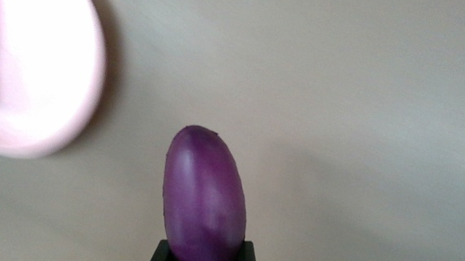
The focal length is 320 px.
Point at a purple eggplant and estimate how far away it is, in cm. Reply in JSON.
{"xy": [203, 196], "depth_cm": 12.5}
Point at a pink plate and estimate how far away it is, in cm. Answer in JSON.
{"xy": [45, 62], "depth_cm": 30.7}
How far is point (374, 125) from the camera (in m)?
0.272
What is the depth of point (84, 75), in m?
0.298
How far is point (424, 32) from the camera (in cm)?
25.4
